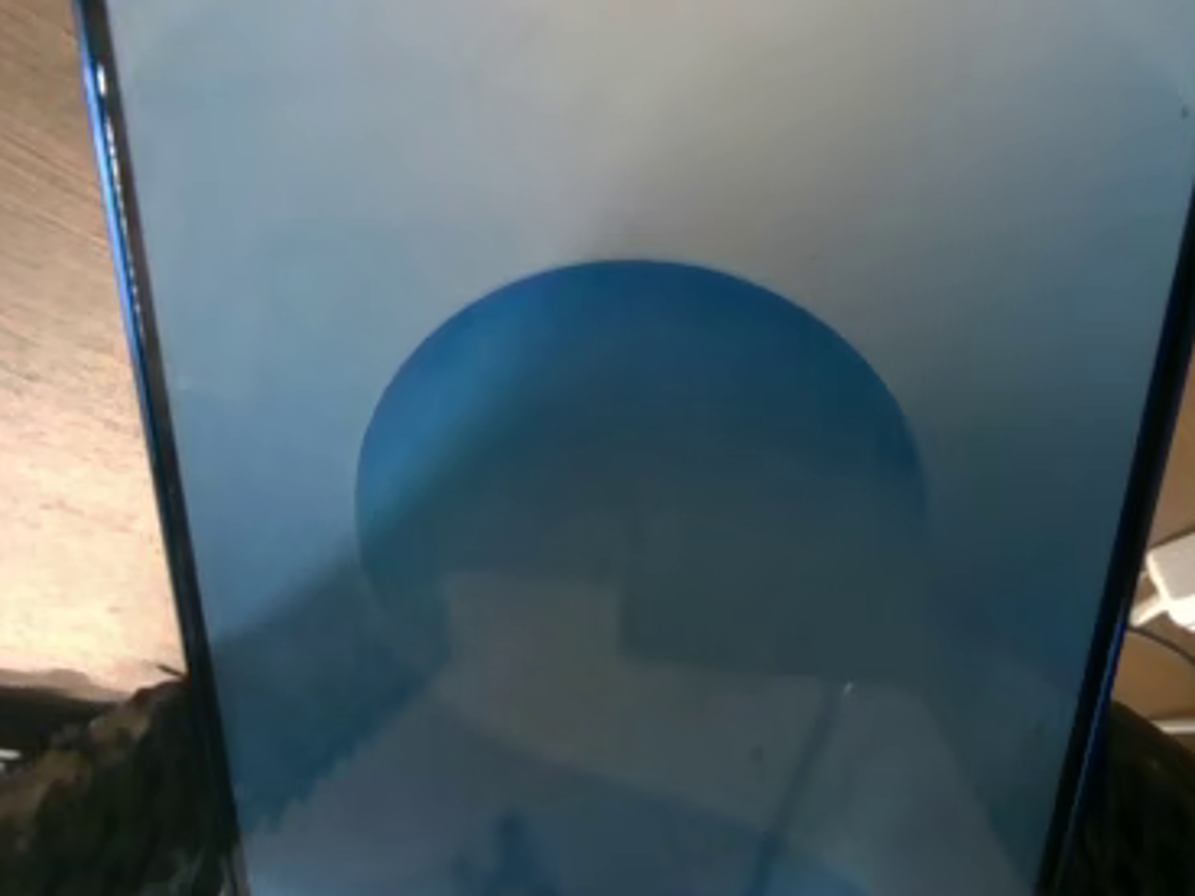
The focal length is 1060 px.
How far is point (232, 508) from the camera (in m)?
0.077
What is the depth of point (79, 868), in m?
0.070
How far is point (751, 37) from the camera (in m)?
0.063
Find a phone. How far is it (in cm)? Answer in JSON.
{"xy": [670, 131], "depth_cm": 6.5}
